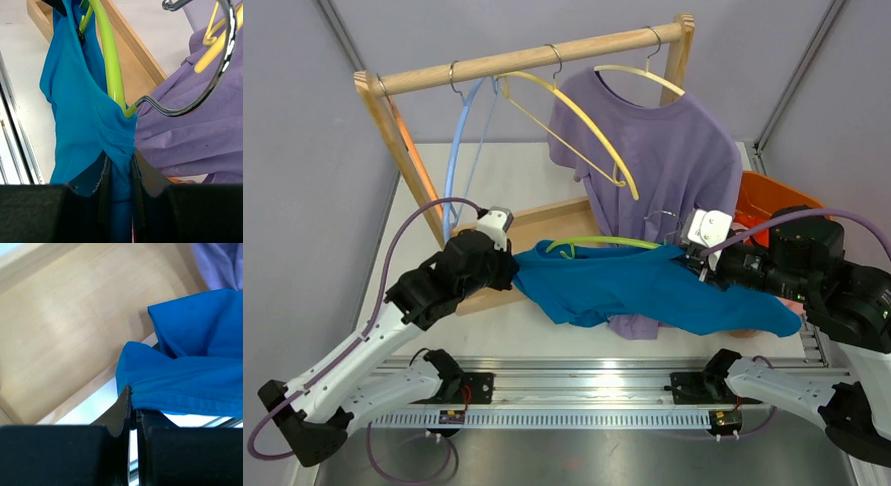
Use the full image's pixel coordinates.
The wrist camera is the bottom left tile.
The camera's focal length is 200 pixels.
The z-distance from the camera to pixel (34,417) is 0.326m.
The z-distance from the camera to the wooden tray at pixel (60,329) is 0.342m.
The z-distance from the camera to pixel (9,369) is 0.329m.
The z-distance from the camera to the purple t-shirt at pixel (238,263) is 0.279m.
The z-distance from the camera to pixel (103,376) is 0.298m.
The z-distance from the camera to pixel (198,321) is 0.304m.
